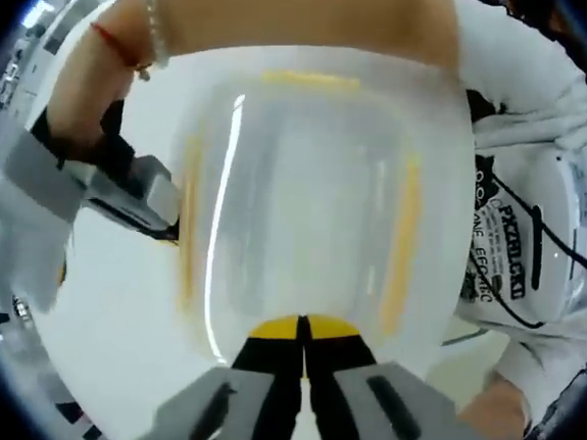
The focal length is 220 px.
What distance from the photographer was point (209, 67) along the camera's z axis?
0.606 feet

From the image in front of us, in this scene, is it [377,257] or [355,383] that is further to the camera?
[377,257]

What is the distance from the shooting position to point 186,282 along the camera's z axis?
0.20 metres

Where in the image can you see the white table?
[110,318]

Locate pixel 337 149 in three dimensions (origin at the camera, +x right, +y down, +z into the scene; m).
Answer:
(0.040, -0.064, 0.185)

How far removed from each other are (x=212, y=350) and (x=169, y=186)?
194 millimetres

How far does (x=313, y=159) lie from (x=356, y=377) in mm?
169

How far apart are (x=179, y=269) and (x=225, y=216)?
0.08m

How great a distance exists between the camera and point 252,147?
0.616 feet

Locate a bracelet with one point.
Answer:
(151,16)

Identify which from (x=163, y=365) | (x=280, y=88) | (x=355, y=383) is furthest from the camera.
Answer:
(x=163, y=365)

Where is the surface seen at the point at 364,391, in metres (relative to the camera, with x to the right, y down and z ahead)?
(0.019, 0.048, 0.043)

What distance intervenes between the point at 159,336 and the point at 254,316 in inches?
5.55

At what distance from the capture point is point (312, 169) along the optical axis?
0.613 ft

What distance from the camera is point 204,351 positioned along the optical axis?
20.2cm

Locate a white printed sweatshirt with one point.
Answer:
(525, 226)

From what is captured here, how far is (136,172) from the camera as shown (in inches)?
3.55

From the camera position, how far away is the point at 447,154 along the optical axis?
181 millimetres

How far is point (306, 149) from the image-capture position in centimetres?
18.6
